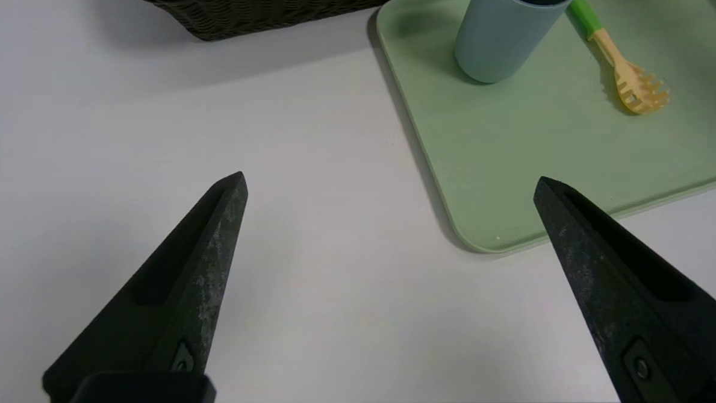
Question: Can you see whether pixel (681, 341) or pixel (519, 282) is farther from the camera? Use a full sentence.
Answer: Of pixel (681, 341) and pixel (519, 282), the one with the larger depth is pixel (519, 282).

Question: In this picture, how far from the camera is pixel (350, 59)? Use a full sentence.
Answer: In camera coordinates, pixel (350, 59) has a depth of 14.7 inches.

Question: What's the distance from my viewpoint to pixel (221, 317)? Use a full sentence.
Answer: The camera depth at pixel (221, 317) is 11.5 inches.

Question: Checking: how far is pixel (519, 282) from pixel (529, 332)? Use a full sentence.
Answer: The distance of pixel (519, 282) from pixel (529, 332) is about 1.5 inches.

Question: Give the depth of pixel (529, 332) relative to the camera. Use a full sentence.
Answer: Measured from the camera, pixel (529, 332) is 11.9 inches away.

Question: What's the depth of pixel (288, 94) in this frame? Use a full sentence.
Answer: The distance from the camera to pixel (288, 94) is 14.1 inches.

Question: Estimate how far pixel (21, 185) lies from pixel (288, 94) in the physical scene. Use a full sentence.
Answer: From pixel (288, 94) to pixel (21, 185) it is 9.1 inches.

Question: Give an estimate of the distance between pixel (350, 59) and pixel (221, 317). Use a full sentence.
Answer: As the crow flies, pixel (350, 59) to pixel (221, 317) is 10.1 inches.

